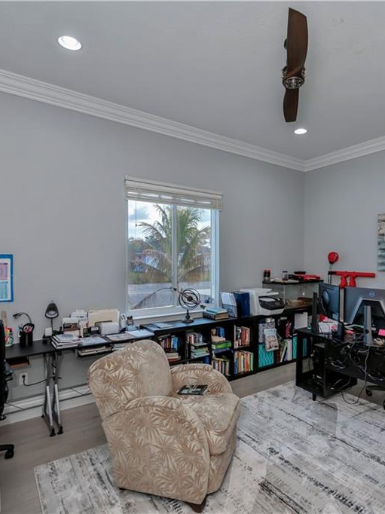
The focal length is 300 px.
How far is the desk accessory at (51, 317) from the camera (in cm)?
284.1
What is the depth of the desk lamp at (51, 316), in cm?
284.1
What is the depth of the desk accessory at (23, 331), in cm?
270.9
